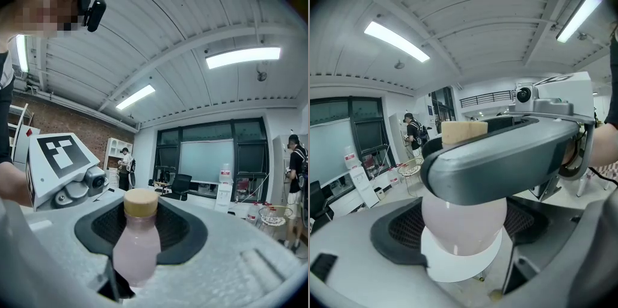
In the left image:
Operator: depth from camera for the spot at pixel 180,133
Answer in a sentence.
Robot: The spot at pixel 180,133 appears at a camera distance of 3.19 meters.
Operator: camera to the spot at pixel 120,180 distance pls
Answer in a sentence.
Robot: From the lens, the spot at pixel 120,180 is about 2.79 meters away.
Operator: Quick one: depth of the spot at pixel 114,92? Answer in a sentence.
Robot: The distance between the lens and the spot at pixel 114,92 is 1.86 meters.
Operator: what depth is the spot at pixel 187,103 at
Answer in a sentence.
Robot: The spot at pixel 187,103 is at a depth of 2.32 meters.
Operator: Compute the depth of the spot at pixel 62,109 in camera coordinates. Answer in a sentence.
Robot: Relative to the camera, the spot at pixel 62,109 sits at a depth of 1.78 meters.
